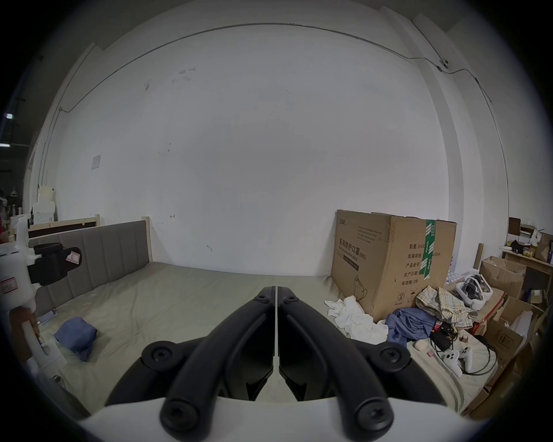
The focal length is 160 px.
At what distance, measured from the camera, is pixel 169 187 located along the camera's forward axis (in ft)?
3.674

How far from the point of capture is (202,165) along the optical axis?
1106mm

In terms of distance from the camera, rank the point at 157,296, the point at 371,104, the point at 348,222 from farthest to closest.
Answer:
the point at 371,104
the point at 348,222
the point at 157,296

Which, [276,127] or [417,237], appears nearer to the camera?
[417,237]

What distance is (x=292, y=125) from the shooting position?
3.524 feet

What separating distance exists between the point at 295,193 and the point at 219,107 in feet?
3.093

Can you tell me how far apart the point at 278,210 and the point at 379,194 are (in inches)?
31.67

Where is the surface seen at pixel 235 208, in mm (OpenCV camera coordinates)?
(-291, -92, 1135)

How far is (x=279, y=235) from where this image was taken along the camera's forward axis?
1.151m

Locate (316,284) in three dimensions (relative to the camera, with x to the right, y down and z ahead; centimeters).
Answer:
(27.2, 41.8, 102.5)

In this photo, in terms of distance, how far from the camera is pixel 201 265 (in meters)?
1.172

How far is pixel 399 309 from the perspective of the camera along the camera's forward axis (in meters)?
0.541

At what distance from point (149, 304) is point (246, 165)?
1.047 m

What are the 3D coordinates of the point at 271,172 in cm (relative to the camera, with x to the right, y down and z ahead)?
(-3.2, -34.3, 111.0)

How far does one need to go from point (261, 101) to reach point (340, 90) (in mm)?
675

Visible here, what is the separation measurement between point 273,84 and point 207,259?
59.44 inches

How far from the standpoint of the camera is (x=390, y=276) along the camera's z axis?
53.9cm

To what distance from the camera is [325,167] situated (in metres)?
1.101

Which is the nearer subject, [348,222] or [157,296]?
[157,296]

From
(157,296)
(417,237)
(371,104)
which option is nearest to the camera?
(417,237)

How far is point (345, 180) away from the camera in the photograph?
1.108 m

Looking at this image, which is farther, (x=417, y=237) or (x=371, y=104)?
(x=371, y=104)

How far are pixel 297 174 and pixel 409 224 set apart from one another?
0.787 metres
